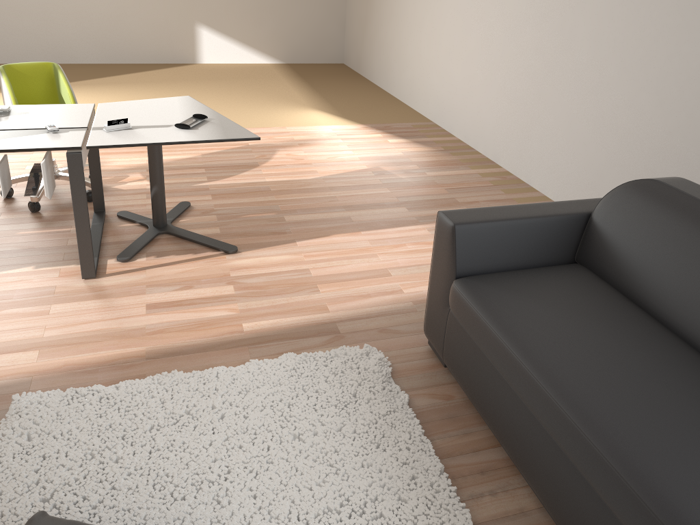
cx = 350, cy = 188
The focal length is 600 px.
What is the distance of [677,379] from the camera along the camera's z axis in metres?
1.78

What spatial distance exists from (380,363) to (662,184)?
4.28 feet

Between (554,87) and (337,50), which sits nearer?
(554,87)

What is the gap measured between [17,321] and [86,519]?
1210mm

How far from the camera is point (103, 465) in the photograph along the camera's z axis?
1.92m

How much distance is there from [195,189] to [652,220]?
291 cm

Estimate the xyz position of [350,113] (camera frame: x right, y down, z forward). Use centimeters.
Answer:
(0, -78, 628)

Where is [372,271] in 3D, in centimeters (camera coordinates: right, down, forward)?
(12, 45, 324)

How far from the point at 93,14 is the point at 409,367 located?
6.96m

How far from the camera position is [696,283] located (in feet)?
6.49

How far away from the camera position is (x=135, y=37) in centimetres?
796

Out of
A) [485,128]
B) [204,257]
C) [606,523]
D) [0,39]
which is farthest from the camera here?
[0,39]

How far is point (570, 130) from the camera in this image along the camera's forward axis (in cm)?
409

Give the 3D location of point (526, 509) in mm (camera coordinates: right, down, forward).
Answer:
(554, 1012, 1893)

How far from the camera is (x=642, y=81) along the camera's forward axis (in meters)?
3.46

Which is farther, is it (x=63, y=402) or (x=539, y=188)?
(x=539, y=188)

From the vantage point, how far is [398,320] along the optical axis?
2814 mm

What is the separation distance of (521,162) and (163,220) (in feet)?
8.91

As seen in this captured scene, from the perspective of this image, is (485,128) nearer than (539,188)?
No

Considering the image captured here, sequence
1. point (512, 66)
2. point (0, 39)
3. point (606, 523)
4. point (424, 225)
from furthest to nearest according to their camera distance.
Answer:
point (0, 39)
point (512, 66)
point (424, 225)
point (606, 523)

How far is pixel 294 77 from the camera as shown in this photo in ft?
25.6

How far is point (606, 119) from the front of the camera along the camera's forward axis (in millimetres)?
3755

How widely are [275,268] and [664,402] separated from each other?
6.54 ft
